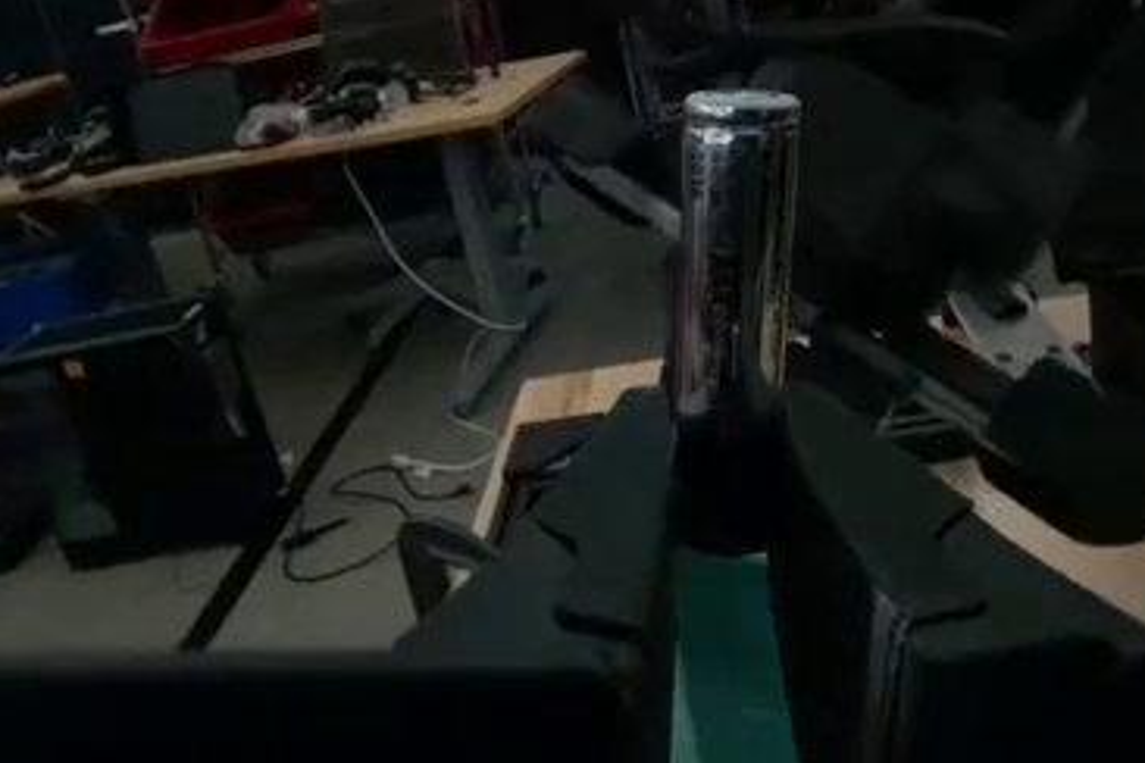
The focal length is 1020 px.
Tip to tip, the silver battery measures about three centimetres.
